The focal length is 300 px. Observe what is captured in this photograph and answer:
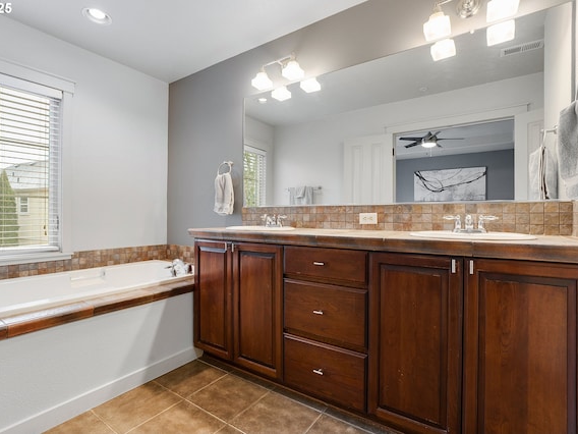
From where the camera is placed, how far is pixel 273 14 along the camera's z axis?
218 cm

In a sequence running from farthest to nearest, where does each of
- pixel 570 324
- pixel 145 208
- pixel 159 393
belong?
pixel 145 208, pixel 159 393, pixel 570 324

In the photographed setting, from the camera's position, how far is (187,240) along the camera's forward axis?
3137 millimetres

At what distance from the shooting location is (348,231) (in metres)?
1.91

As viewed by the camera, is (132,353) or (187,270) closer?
(132,353)

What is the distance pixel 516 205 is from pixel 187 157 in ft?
9.24

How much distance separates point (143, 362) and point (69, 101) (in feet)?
7.25

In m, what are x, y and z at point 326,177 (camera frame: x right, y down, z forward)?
(0.29, -0.30, 2.28)

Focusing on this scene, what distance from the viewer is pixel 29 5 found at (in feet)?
6.81

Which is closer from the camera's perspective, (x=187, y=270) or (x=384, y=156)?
(x=384, y=156)

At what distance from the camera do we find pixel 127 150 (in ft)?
9.71

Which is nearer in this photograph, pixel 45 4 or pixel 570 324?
pixel 570 324

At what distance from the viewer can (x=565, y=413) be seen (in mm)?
1076

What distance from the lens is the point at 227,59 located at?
2.81 m

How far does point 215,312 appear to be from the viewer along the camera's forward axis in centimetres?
214

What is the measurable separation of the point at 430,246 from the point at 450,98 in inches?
41.6

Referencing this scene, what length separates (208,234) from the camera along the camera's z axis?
83.8 inches

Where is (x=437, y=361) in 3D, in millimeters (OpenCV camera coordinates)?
(649, 631, 1303)

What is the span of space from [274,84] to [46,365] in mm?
2418

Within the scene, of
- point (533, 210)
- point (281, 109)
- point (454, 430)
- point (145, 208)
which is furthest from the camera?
point (145, 208)

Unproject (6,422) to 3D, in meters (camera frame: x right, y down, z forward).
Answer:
(-1.36, 0.99, 1.45)

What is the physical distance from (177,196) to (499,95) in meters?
2.88

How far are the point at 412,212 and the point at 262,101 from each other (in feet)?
5.12
